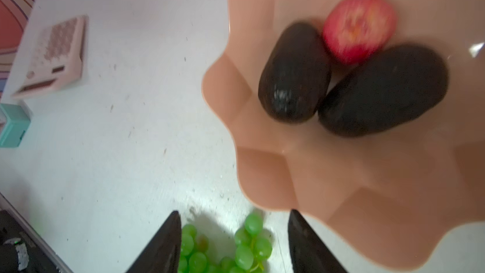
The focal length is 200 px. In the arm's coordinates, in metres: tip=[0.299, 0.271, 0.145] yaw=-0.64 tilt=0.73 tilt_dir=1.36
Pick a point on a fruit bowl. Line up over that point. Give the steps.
Fruit bowl: pixel (264, 177)
Where the gripper would land: (258, 192)
Gap right in the picture ≈ 0.003 m
Gap up in the picture ≈ 0.010 m
Picture right, in the arm's axes = (cos(yaw), sin(yaw)) = (cos(-0.64), sin(-0.64)) = (0.802, -0.597)
Picture up, in the arm's axes = (-sin(yaw), cos(yaw)) = (0.597, 0.802)
Move = gap right × picture right + gap up × picture up = 0.003 × (0.802, -0.597) + 0.010 × (0.597, 0.802) = (0.008, 0.006) m
Target = tip + move = (0.299, 0.271) + (0.008, 0.006) = (0.307, 0.277) m
Distance to move = √(0.008² + 0.006²) = 0.010 m
Lined up before moving (within 0.02 m)? 0.010 < 0.02, so yes
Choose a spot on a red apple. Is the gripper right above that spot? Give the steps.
Red apple: pixel (358, 26)
Where the gripper would land: (258, 192)
Gap right in the picture ≈ 0.083 m
Gap up in the picture ≈ 0.123 m
Picture right, in the arm's axes = (cos(yaw), sin(yaw)) = (cos(-0.64), sin(-0.64)) = (0.802, -0.597)
Picture up, in the arm's axes = (-sin(yaw), cos(yaw)) = (0.597, 0.802)
Move = gap right × picture right + gap up × picture up = 0.083 × (0.802, -0.597) + 0.123 × (0.597, 0.802) = (0.140, 0.049) m
Target = tip + move = (0.299, 0.271) + (0.140, 0.049) = (0.439, 0.320) m
Distance to move = √(0.140² + 0.049²) = 0.148 m
Lined up (within 0.02 m)? 0.148 ≥ 0.02, so no
